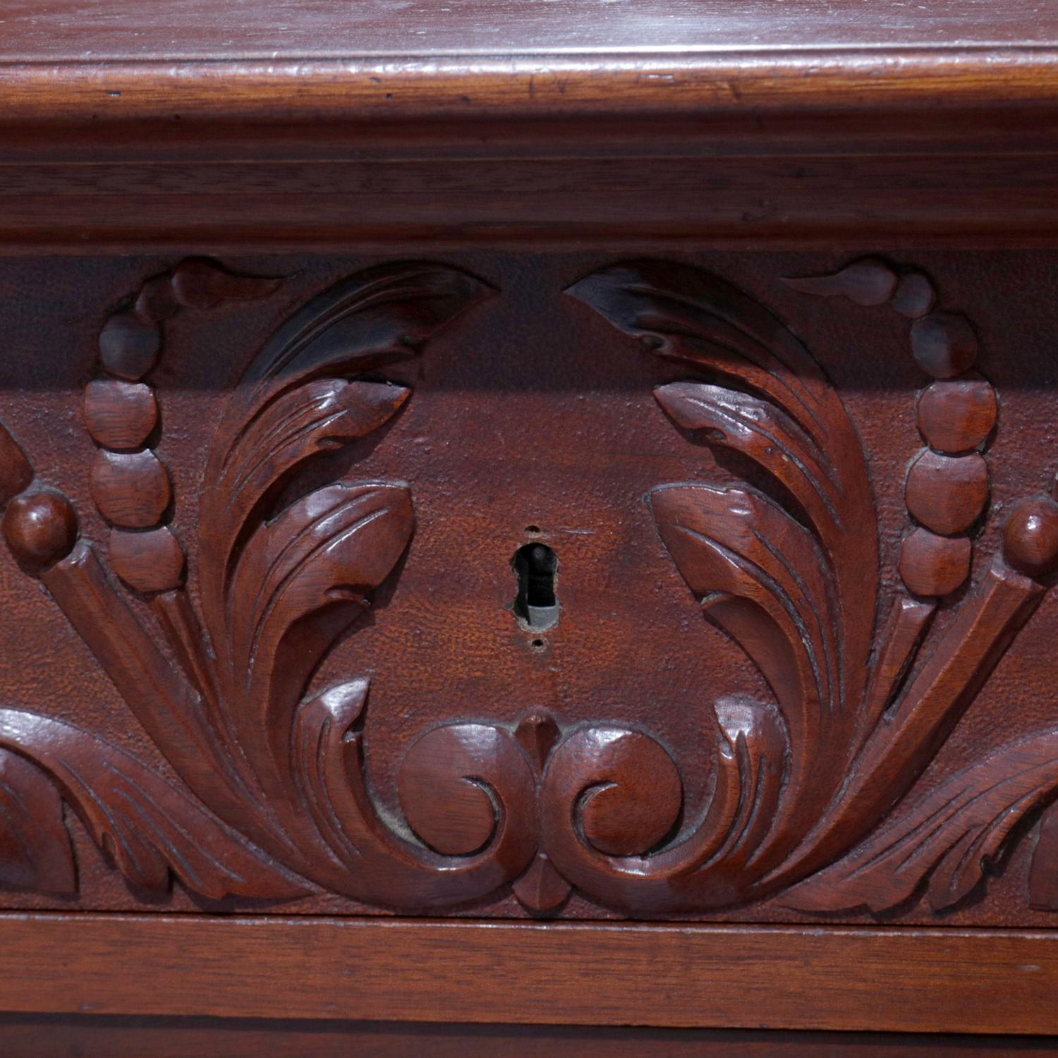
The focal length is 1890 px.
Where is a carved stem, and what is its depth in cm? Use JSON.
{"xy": [925, 713], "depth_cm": 43.3}
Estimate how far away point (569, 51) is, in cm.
37.0
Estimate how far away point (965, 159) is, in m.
0.377
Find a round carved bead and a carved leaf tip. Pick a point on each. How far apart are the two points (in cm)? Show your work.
Round carved bead: pixel (947, 490), depth ≈ 41.8 cm
Carved leaf tip: pixel (850, 283), depth ≈ 40.7 cm
Gap in the image plane ≈ 5.0 cm
Depth gap = 41.8 − 40.7 = 1.1 cm
Distance = √(gap in the image plane² + depth gap²) = √(5.0² + 1.1²) = 5.1 cm
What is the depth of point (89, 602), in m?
0.440
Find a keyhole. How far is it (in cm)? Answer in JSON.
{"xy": [537, 585], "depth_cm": 44.0}
